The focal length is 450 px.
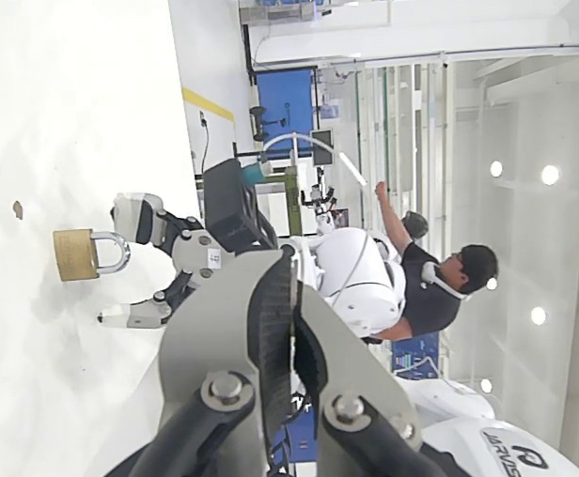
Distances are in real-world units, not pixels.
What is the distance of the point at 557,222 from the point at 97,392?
4933 millimetres

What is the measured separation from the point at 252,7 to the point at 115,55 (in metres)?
5.309

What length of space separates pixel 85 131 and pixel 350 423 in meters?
0.475

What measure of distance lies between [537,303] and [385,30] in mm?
3186

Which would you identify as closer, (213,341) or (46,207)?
(213,341)

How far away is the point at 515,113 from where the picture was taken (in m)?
5.103

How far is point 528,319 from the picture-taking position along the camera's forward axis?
483.7cm

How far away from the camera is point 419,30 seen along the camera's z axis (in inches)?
162.29

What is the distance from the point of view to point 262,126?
594.5 centimetres

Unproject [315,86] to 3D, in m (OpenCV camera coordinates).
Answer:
(0.332, -1.932, 5.985)

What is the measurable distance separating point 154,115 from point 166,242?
1.112 feet

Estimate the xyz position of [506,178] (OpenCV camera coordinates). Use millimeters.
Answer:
(2525, -698, 5252)

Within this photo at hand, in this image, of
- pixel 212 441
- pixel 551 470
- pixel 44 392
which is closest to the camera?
pixel 212 441

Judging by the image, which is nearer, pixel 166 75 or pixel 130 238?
pixel 130 238

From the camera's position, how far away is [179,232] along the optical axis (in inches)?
16.72

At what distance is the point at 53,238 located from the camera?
0.395 m

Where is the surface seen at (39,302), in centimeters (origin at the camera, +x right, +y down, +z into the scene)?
(-20.3, 5.2, 36.3)

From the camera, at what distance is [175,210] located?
76.2 cm

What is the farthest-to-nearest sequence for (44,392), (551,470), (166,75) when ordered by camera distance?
(166,75) > (551,470) > (44,392)

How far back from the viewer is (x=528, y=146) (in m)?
4.885

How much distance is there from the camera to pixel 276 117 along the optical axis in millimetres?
5980

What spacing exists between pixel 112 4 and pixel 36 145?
28.5 centimetres

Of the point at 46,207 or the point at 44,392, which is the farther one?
the point at 46,207
